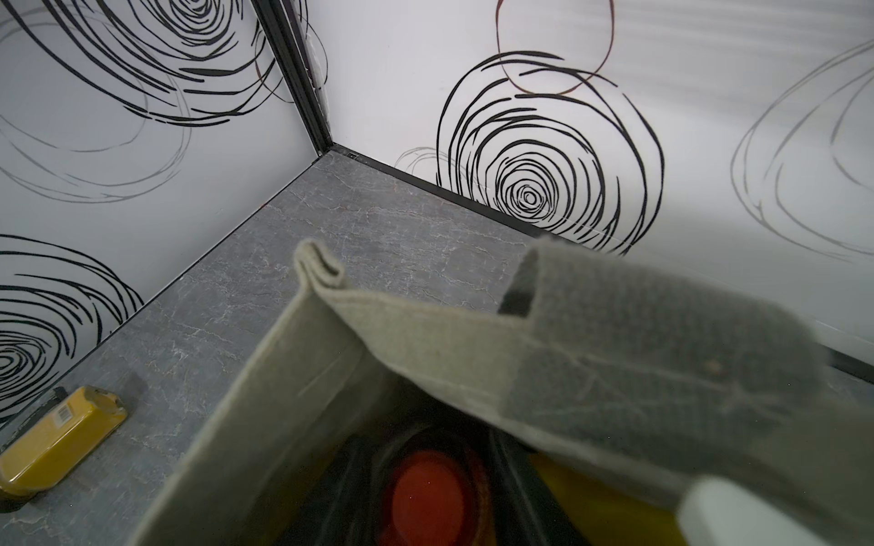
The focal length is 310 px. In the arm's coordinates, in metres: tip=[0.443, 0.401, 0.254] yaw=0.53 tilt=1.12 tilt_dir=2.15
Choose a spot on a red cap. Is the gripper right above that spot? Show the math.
Red cap: pixel (429, 491)
Spot straight below the gripper: (453, 496)
Offset right in the image ≈ 0.001 m
Offset up in the image ≈ -0.011 m
Image right, in the arm's axes = (cos(yaw), sin(yaw)) = (cos(0.53), sin(0.53)) = (0.863, 0.506)
Image up, in the arm's axes = (-sin(yaw), cos(yaw)) = (-0.506, 0.863)
Move = offset right × image right + offset up × image up = 0.001 × (0.863, 0.506) + (-0.011) × (-0.506, 0.863) = (0.006, -0.009) m
Goal = tip + move = (0.443, 0.401) + (0.006, -0.009) = (0.449, 0.392) m
Length of the move = √(0.006² + (-0.009)²) = 0.011 m
Lined up (within 0.02 m)? 0.011 < 0.02, so yes
